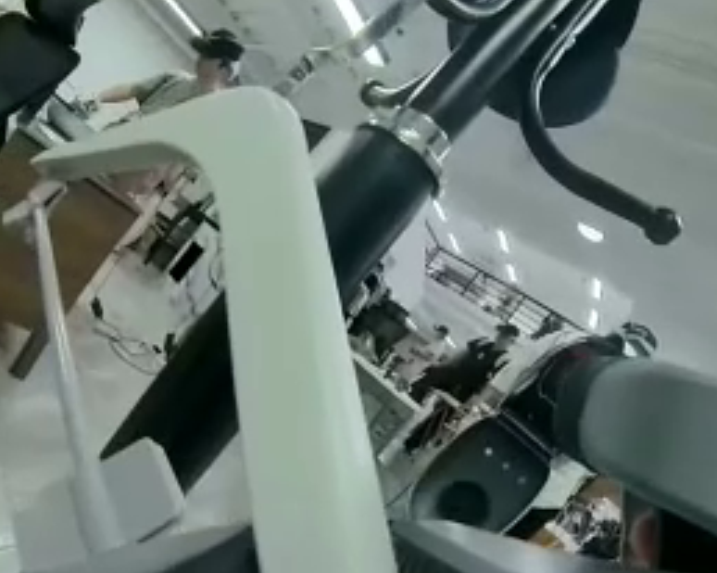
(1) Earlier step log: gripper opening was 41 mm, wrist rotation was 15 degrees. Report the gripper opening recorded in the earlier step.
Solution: 41 mm
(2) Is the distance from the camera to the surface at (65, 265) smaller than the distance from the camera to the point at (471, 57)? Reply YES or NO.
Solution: NO
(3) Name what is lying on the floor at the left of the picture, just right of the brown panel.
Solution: Dark cables
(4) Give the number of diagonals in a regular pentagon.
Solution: Five diagonals
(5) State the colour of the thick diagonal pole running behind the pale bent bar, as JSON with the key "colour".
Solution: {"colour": "black"}
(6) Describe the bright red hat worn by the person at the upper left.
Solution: The hat worn by the person at the upper left is dark, not bright red.
